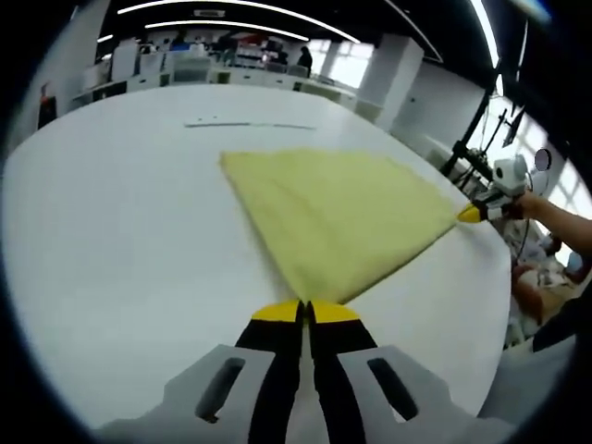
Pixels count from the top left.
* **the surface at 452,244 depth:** 24.8cm.
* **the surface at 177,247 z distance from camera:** 13.0cm.
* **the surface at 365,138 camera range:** 51.7cm.
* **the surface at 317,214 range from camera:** 19.4cm.
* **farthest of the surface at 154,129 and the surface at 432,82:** The surface at 432,82.
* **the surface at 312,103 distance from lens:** 71.0cm.
